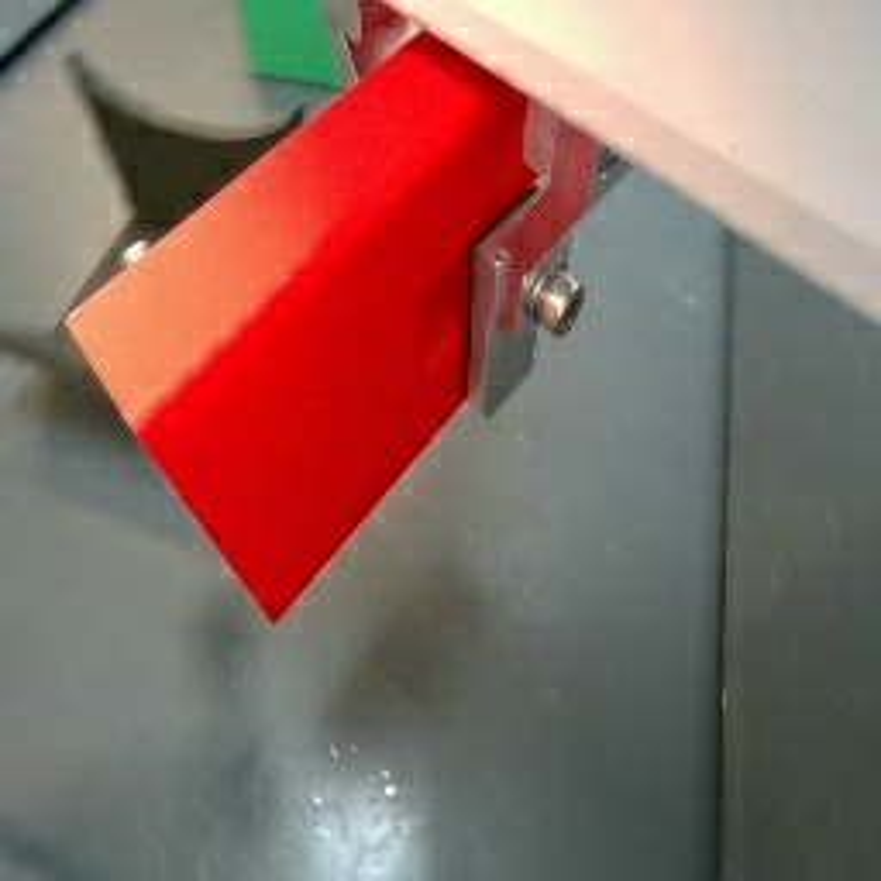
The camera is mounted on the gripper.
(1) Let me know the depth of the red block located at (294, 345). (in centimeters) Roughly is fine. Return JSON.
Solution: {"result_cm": 10}
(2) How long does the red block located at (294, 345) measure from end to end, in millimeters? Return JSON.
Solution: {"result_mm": 88}
